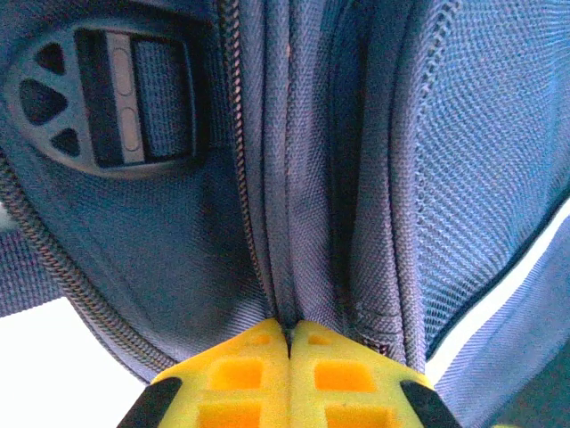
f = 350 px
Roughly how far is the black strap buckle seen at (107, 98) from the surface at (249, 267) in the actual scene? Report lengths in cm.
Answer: 5.6 centimeters.
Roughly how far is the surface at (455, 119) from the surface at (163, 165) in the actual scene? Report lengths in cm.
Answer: 7.4 centimeters.
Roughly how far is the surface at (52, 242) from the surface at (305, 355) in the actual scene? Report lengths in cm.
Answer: 6.2 centimeters.
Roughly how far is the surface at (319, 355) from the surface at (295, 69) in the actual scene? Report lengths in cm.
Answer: 5.9 centimeters.
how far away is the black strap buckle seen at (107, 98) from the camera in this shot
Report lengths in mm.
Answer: 74 millimeters.
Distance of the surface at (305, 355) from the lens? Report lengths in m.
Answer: 0.071 meters.
